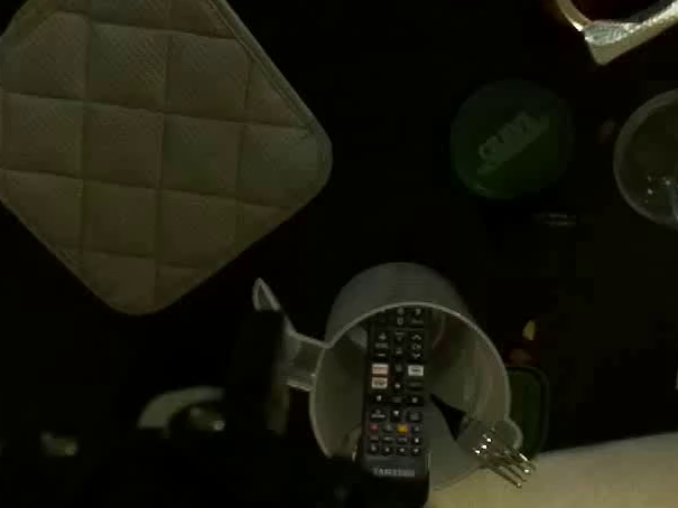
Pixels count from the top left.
**In the actual world, the surface at column 333, row 383 is how far from the green lid @ column 511, row 140? In inches, please.**
8.3

**How far does the surface at column 424, row 423 lie from the point of view of this shot? In inches, please.**
21.2

**So is the green lid @ column 511, row 140 further from the camera than 32 inches, would you say? Reply YES or NO.**
NO

